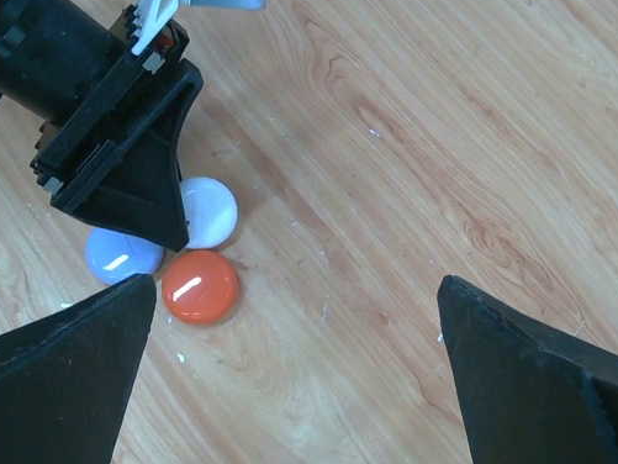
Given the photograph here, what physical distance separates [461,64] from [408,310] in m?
0.214

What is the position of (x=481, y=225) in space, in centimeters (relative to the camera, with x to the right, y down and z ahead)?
(13.3, -0.5, 36.6)

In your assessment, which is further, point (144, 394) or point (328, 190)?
point (328, 190)

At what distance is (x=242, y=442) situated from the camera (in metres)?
0.310

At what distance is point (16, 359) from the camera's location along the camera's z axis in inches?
3.29

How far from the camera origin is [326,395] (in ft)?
1.061

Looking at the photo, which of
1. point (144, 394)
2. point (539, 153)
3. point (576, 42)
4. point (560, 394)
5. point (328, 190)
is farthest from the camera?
point (576, 42)

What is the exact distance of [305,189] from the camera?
14.08 inches

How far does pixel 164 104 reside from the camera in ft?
0.765

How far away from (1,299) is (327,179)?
0.774ft

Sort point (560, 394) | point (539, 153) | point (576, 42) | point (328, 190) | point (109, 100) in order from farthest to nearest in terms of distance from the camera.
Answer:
point (576, 42) > point (539, 153) > point (328, 190) > point (109, 100) > point (560, 394)

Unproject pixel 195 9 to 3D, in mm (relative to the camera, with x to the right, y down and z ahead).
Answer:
(-92, -181, 386)

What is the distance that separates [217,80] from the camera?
37.2cm

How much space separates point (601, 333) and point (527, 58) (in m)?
0.236

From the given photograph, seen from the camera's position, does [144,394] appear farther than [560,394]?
Yes

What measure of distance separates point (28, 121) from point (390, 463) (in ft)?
1.144

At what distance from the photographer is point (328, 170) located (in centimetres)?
36.3

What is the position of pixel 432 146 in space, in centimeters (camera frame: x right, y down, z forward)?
(9.8, -6.8, 37.8)

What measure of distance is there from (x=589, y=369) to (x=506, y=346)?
0.075 ft

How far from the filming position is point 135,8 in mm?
263

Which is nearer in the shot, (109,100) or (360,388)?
(109,100)

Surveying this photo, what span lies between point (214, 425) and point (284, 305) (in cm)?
8.9

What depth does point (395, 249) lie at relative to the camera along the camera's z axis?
354mm
